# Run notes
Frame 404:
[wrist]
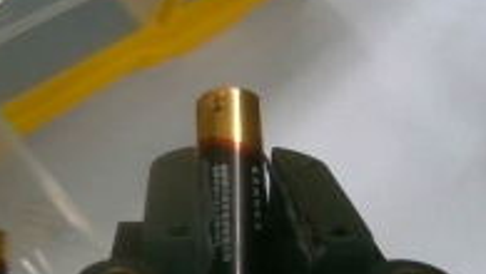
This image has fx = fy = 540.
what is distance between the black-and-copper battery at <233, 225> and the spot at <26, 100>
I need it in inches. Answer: 6.7
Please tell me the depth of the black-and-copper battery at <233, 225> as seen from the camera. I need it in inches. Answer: 3.6
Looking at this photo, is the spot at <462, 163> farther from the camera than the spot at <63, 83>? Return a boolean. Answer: true
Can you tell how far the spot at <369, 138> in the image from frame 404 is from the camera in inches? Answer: 12.9
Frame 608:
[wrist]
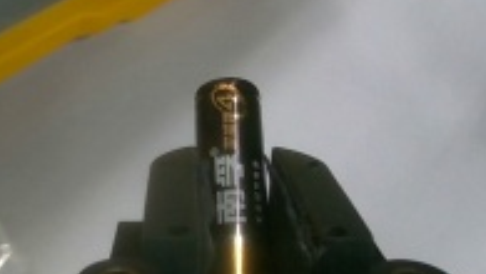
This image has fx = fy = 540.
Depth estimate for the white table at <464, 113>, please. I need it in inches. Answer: 12.9
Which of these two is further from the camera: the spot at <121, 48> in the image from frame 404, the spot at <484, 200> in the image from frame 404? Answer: spot at <484, 200> in the image from frame 404
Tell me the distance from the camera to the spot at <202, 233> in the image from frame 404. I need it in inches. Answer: 3.1
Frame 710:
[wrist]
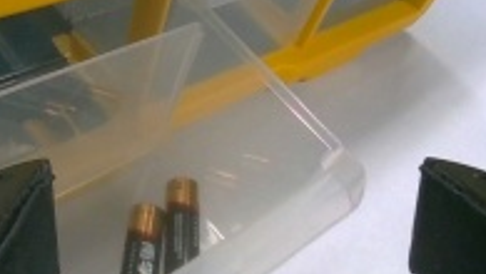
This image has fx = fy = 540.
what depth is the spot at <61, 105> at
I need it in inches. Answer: 6.5
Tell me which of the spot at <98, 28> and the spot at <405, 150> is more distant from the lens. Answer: spot at <405, 150>
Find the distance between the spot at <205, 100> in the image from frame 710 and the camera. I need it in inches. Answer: 7.9
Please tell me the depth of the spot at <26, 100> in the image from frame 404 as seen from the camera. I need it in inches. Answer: 9.1
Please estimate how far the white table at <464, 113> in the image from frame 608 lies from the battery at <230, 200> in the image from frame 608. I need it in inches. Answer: 10.7
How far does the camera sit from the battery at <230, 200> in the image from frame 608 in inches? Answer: 3.5
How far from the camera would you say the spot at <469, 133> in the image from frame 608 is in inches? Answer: 12.7
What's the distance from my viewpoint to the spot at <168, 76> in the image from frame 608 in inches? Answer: 10.4
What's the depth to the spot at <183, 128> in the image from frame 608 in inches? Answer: 10.0
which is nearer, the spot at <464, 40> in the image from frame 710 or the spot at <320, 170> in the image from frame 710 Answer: spot at <320, 170> in the image from frame 710
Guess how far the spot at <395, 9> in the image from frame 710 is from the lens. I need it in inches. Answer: 15.4
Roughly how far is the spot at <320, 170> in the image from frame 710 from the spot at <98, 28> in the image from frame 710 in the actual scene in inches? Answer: 5.3
